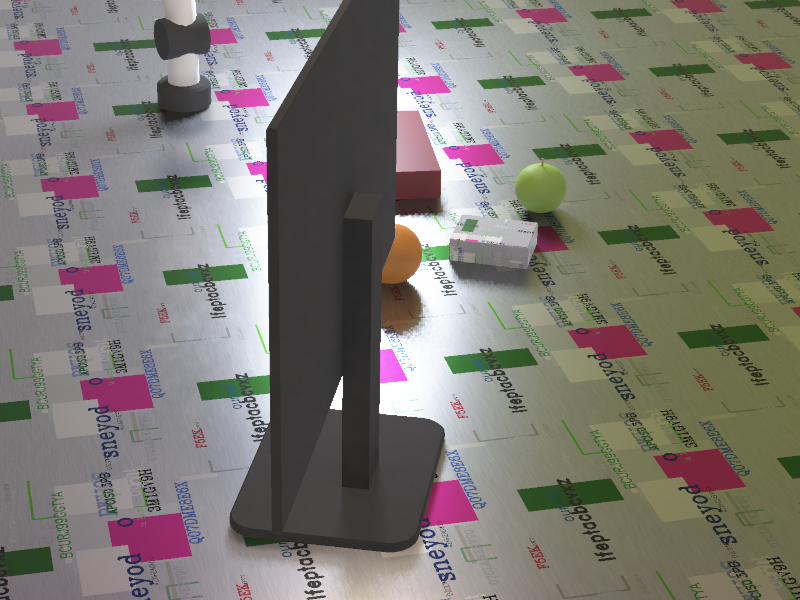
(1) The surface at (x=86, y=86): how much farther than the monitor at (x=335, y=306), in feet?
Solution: 3.4 feet
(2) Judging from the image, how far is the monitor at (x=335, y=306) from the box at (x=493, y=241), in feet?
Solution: 1.9 feet
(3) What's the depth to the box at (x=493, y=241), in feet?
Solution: 7.1 feet
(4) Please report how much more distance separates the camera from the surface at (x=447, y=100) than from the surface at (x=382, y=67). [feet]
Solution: 2.8 feet
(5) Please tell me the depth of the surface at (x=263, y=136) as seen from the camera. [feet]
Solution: 8.2 feet
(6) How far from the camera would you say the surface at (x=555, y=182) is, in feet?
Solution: 7.4 feet
